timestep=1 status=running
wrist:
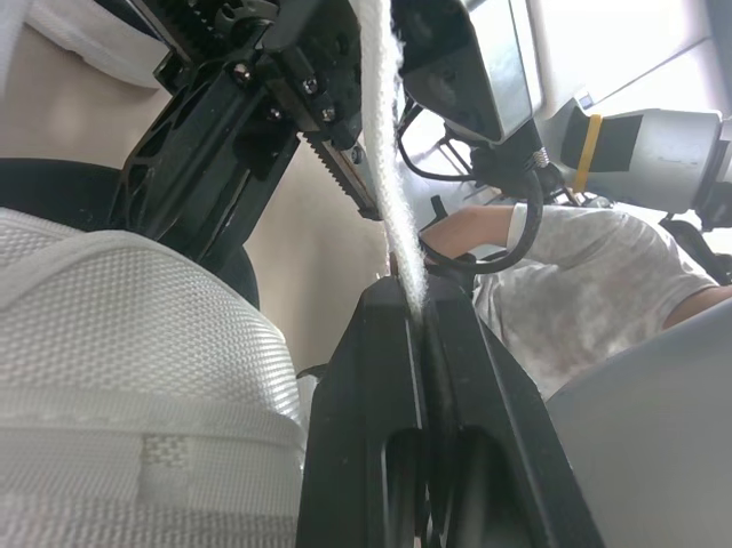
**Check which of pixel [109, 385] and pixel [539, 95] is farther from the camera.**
It's pixel [539, 95].

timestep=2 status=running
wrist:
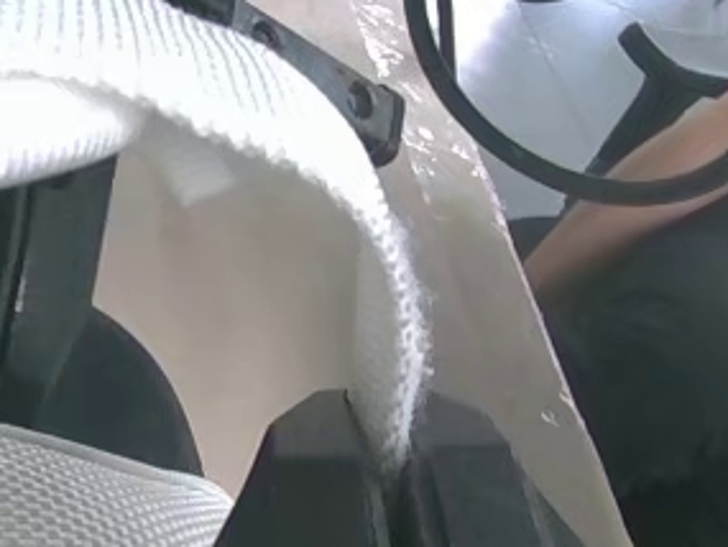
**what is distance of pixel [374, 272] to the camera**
Roughly 0.080 m from the viewpoint.

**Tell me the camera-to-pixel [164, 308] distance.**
Looks like 0.222 m.

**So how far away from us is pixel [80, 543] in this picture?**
Looks like 0.087 m.

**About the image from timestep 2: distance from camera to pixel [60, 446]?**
It's about 0.093 m away.

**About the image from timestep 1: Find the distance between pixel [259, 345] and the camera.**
Approximately 0.103 m.

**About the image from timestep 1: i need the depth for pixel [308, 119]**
Somewhere near 0.121 m.

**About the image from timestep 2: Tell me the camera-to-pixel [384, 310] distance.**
Roughly 0.081 m from the viewpoint.

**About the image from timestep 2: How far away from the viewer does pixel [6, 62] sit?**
About 0.064 m from the camera.

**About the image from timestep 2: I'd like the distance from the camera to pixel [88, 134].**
0.068 m, roughly.

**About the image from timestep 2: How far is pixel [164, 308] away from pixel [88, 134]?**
It's about 0.157 m.

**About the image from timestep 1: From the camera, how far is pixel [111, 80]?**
Looks like 0.169 m.

